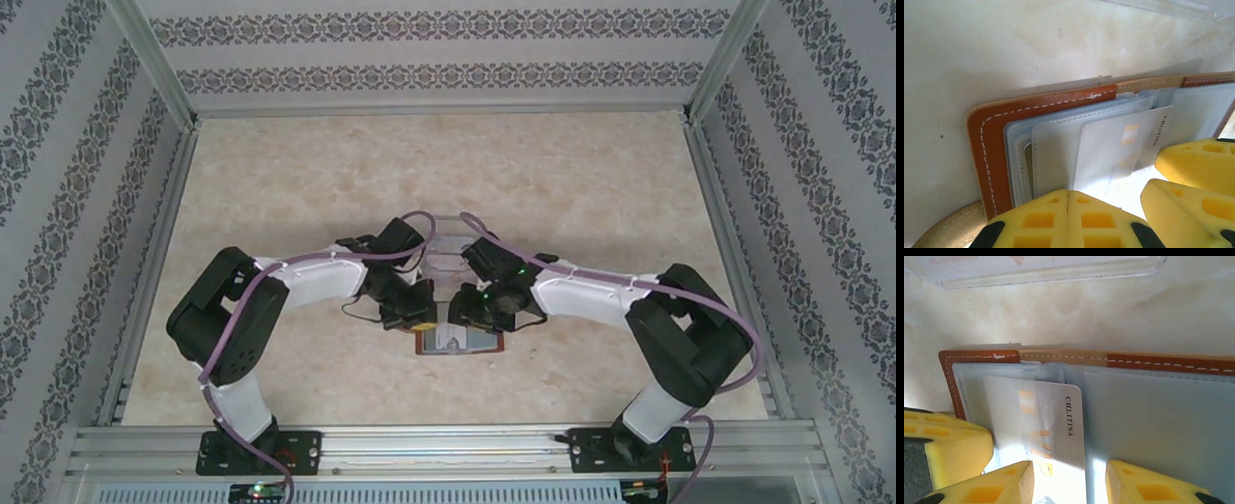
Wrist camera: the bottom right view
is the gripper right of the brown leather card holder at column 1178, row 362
no
